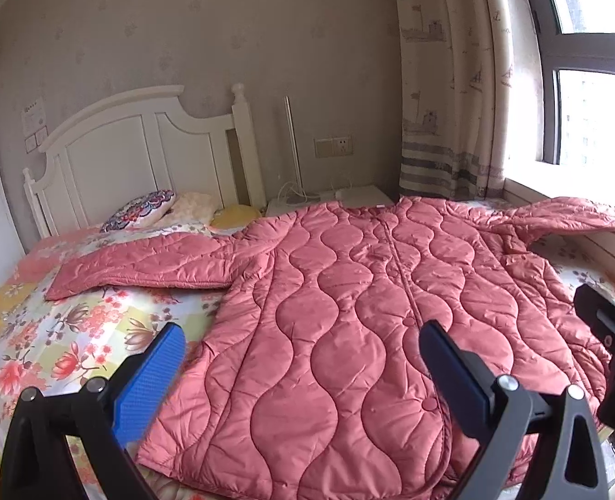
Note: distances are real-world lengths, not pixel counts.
From the spot at (131,53), how far is the spot at (335,320)? Reply in plain English.

They're about 153.9 cm apart.

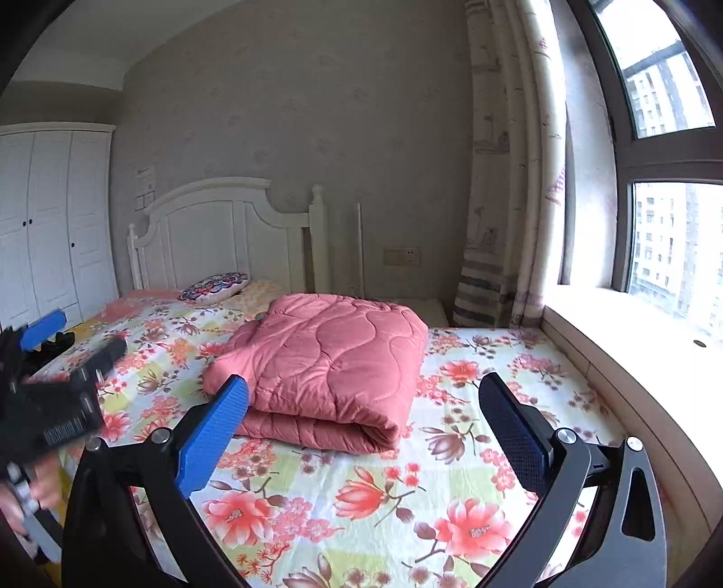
From the spot at (257,257), how far is the spot at (229,462)? Reply in plain English.

They're about 127.5 cm apart.

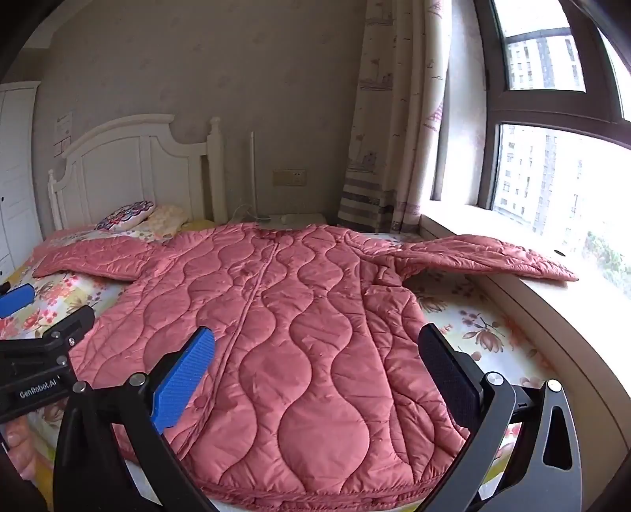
From the spot at (403,441), how far is the spot at (360,200)? Reply in plain English.

They're about 97.1 cm apart.

